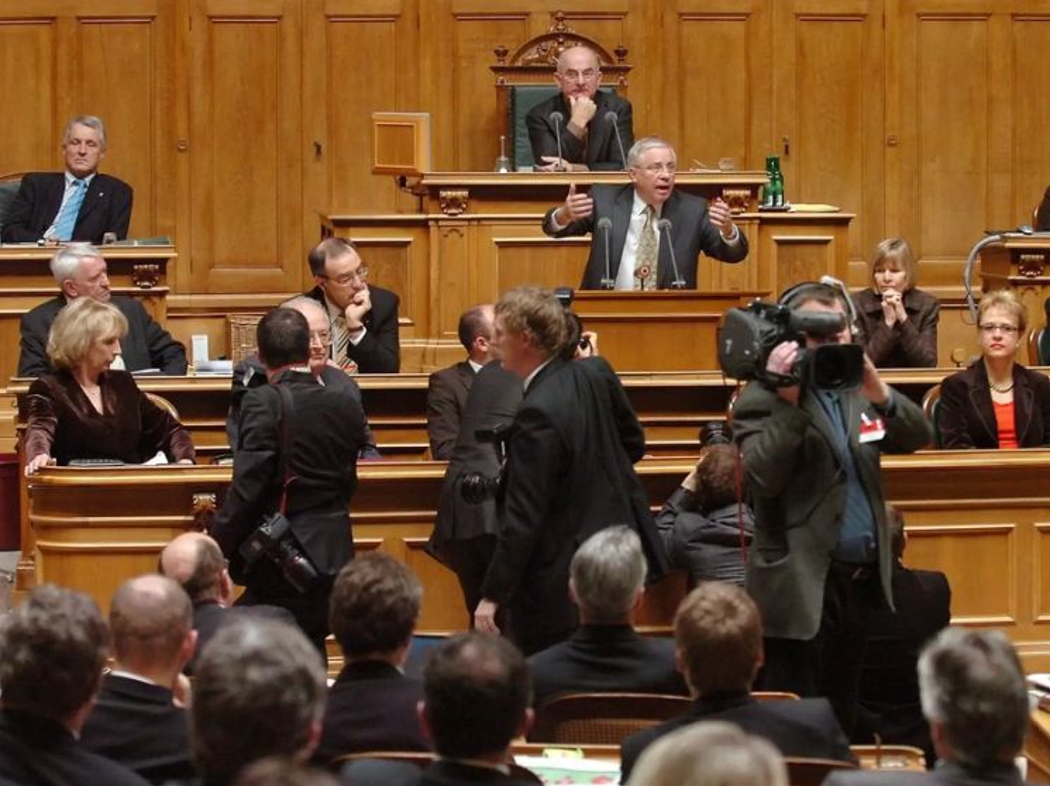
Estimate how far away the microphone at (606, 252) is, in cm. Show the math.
Edge pixels: (602, 217), (607, 290)
True span across the line of sight ≈ 30.5 cm
Apparent span = √((607 − 602)² + (290 − 217)²) = 73 px
Focal length ≈ 3990 px
Distance from the camera = focal length × true span / apparent span = 3990 × 30.5 / 73 = 1667.1 cm
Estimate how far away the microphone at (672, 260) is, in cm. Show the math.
Edge pixels: (663, 218), (678, 289)
True span across the line of sight ≈ 30.2 cm
Apparent span = √((678 − 663)² + (289 − 218)²) = 73 px
Distance from the camera = focal length × true span / apparent span = 3990 × 30.2 / 73 = 1650.7 cm
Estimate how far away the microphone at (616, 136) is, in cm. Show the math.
Edge pixels: (612, 110), (620, 168)
True span across the line of sight ≈ 31.0 cm
Apparent span = √((620 − 612)² + (168 − 110)²) = 59 px
Distance from the camera = focal length × true span / apparent span = 3990 × 31.0 / 59 = 2096.4 cm
